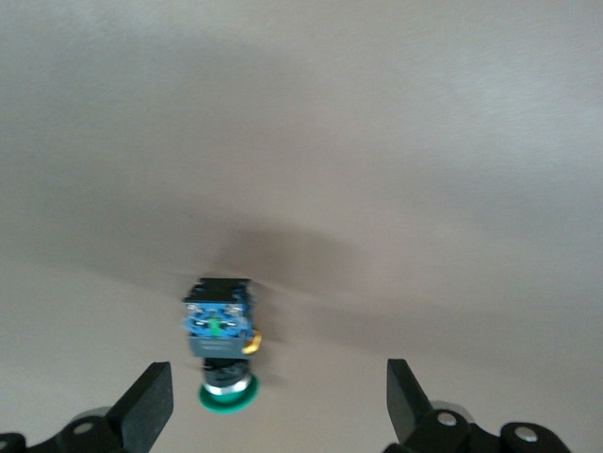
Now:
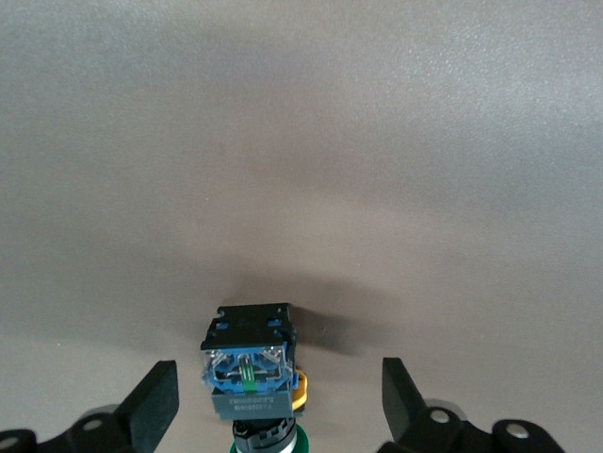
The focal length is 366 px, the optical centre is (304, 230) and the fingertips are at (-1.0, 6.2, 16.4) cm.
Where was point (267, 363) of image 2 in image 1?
[229, 316]
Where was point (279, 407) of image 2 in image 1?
[235, 349]
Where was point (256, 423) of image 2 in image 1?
[219, 361]
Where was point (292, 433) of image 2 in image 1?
[245, 373]
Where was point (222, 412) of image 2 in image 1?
[195, 350]
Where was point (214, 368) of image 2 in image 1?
[190, 317]
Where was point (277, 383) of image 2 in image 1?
[234, 331]
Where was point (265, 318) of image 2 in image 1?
[231, 287]
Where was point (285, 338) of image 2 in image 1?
[244, 301]
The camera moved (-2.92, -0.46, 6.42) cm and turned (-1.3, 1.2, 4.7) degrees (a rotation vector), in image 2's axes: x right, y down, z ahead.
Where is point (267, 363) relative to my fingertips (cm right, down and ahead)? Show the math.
Same point in image 1: (229, 316)
Lens distortion: small
Without the rotation = (229, 316) rotated by (1.3, -1.2, -4.7) degrees = (228, 314)
Shift in y = 314 - 363 = -49 px
Pixels from centre = 314 - 230 = 84 px
Depth = (focal length * move down - pixels from centre * move ahead) / shift = (366 * (-0.46) - 84 * 6.42) / (-49) = (-168.36 - 539.28) / (-49) = -707.64 / (-49) = 14.4 cm
Right of the camera = (x - centre x) * depth / focal length = (267 - 304) * 14.4 / 366 = -1.5 cm
Down from the camera = (y - centre y) * depth / focal length = (363 - 230) * 14.4 / 366 = 5.2 cm
Offset = (right, down, depth) - fingertips = (-1.5, 5.2, 14.4) - (-1.0, 6.2, 16.4) = (-0.5, -1.0, -2.0) cm
Is that point where the fingertips would close? maybe
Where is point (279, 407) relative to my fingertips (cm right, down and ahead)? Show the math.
Same point in image 1: (235, 349)
Lens distortion: small
Without the rotation = (235, 349) rotated by (1.3, -1.2, -4.7) degrees = (237, 346)
Shift in y = 346 - 407 = -61 px
Pixels from centre = 346 - 230 = 116 px
Depth = (focal length * move down - pixels from centre * move ahead) / shift = (366 * (-0.46) - 116 * 6.42) / (-61) = (-168.36 - 744.72) / (-61) = -913.08 / (-61) = 15.0 cm
Right of the camera = (x - centre x) * depth / focal length = (279 - 304) * 15.0 / 366 = -1.0 cm
Down from the camera = (y - centre y) * depth / focal length = (407 - 230) * 15.0 / 366 = 7.3 cm
Offset = (right, down, depth) - fingertips = (-1.0, 7.3, 15.0) - (-1.0, 6.2, 16.4) = (0.0, 1.1, -1.4) cm
Is that point where the fingertips would close? yes
